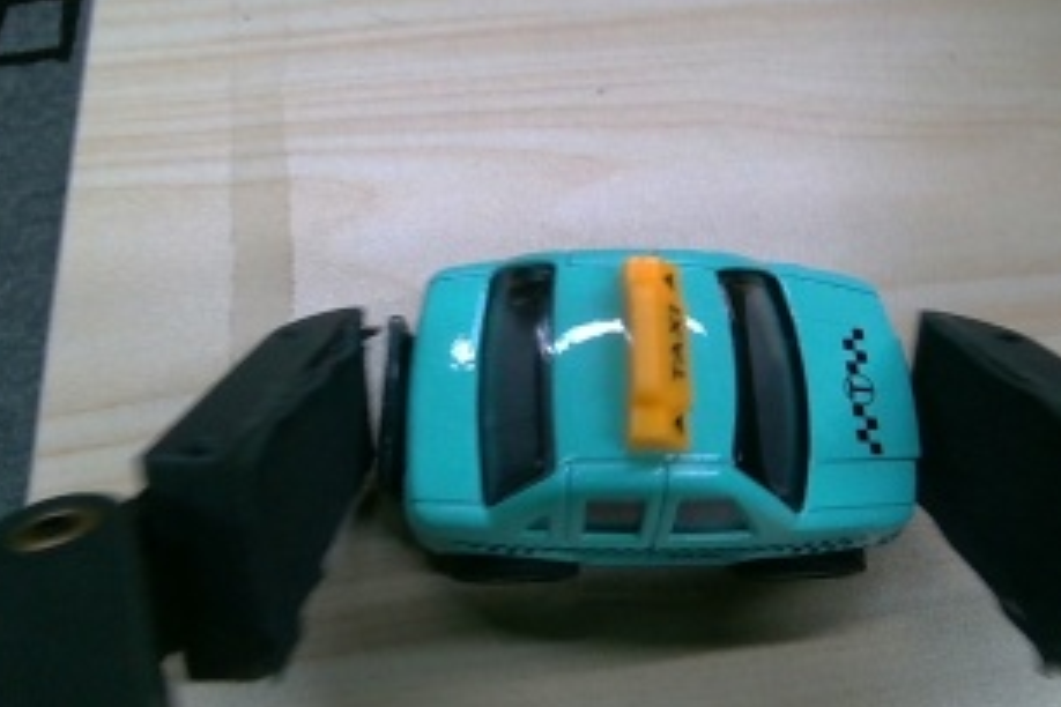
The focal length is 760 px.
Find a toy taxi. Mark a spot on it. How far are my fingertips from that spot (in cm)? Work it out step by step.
Where the fingertips would meet: at (636, 369), depth: about 11.4 cm
Toy taxi: at (660, 414), depth: about 7.2 cm
Forward = object depth - fingertip depth = 7.2 - 11.4 = -4.2 cm
Right of the fingertips: about -0.1 cm
Down from the fingertips: about 0.2 cm
Straight-line distance = sqrt(forward^2 + right^2 + down^2) = sqrt((-4.2)^2 + (-0.1)^2 + 0.2^2) = 4.2 cm
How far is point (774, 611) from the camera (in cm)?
10.1
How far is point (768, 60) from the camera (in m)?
0.14
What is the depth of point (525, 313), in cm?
8.3
